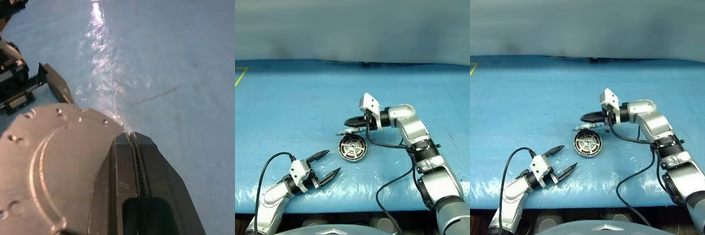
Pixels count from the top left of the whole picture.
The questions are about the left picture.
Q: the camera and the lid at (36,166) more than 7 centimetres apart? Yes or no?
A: Yes.
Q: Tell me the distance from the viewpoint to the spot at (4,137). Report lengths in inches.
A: About 3.9 inches.
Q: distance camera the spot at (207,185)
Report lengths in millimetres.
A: The spot at (207,185) sits about 163 millimetres away.
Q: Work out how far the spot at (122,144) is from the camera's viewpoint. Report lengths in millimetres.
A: Depth: 81 millimetres.
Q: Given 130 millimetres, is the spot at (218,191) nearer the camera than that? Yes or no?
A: No.
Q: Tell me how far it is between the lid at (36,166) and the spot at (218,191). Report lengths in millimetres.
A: Around 144 millimetres, point to point.
